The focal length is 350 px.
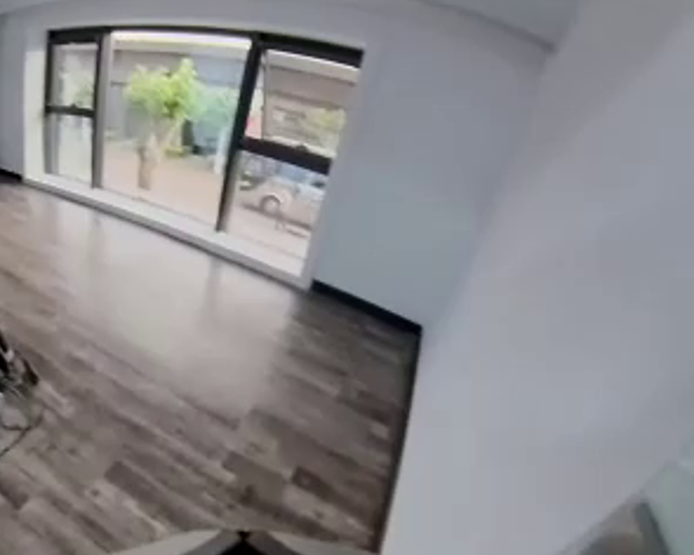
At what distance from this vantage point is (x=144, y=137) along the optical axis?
3.120 meters

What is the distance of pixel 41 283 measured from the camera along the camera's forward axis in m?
1.737

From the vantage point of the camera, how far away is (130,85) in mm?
2991

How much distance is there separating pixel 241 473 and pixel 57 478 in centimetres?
70.0

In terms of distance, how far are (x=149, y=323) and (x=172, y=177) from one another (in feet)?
6.365

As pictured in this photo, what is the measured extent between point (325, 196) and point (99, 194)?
2.449 metres

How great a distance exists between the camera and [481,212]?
2.416 m

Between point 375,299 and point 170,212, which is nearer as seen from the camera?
point 375,299

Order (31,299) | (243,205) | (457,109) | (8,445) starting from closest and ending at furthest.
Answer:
(8,445), (31,299), (457,109), (243,205)

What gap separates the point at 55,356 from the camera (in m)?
1.301

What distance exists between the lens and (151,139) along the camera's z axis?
3119 mm

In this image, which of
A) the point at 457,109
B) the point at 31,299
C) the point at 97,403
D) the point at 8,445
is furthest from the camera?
the point at 457,109

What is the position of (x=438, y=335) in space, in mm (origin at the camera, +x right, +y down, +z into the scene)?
(547, 327, 2138)

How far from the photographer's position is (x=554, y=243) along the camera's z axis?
1001 mm

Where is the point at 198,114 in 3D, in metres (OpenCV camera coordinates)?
(-1.229, -1.504, 2.949)

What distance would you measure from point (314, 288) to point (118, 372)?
5.697 feet

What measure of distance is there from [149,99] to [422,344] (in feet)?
10.637

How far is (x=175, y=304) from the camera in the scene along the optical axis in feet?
6.721

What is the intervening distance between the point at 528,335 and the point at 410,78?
199.0cm

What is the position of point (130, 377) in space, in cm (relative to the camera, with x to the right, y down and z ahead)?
(-98.8, 44.0, 139.1)

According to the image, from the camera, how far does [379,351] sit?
7.892 ft

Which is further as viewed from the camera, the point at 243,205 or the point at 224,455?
the point at 243,205
